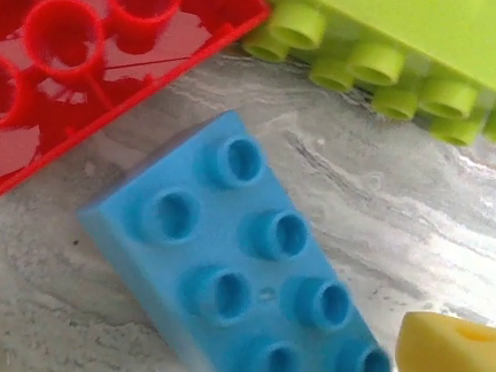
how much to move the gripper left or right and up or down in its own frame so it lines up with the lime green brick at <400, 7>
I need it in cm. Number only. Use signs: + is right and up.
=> [3, 6]
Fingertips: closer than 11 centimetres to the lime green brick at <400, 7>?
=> yes
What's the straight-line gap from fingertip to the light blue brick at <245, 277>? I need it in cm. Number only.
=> 3
